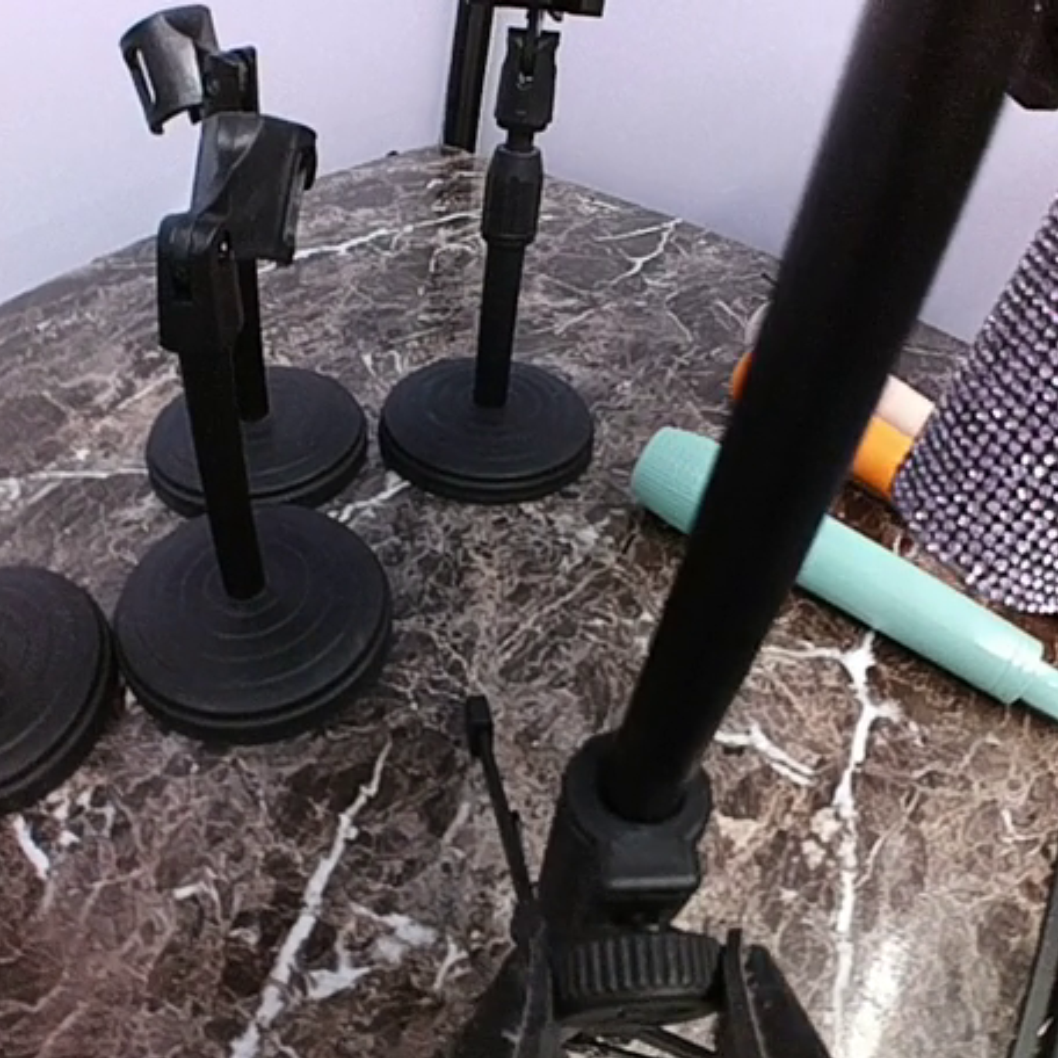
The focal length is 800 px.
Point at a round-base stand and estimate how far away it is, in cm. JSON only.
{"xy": [462, 451], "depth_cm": 35.8}
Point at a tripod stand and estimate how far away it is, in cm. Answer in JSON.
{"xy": [602, 973], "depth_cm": 8.2}
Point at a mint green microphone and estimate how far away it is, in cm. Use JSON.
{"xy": [850, 569], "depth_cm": 33.3}
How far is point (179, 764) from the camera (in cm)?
24.1
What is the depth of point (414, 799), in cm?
25.2
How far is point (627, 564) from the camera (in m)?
0.351
